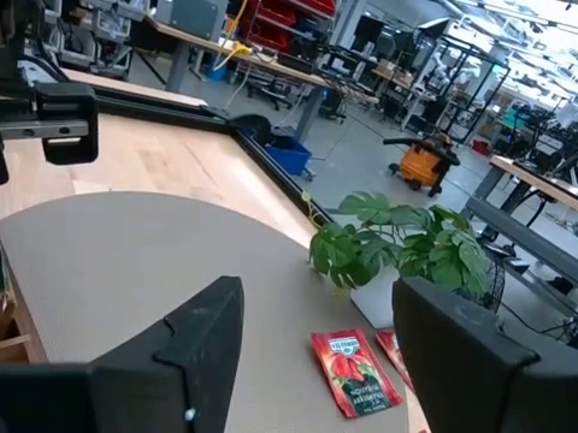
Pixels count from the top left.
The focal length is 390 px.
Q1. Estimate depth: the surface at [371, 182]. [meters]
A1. 3.525 m

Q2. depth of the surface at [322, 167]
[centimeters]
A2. 333.7 cm

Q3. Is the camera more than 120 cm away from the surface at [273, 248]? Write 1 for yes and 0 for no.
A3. 0

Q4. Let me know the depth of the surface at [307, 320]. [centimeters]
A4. 37.7 cm

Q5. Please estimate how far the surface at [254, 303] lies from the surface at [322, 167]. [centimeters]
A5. 302.7 cm

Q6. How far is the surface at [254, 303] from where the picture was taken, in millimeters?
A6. 369 mm

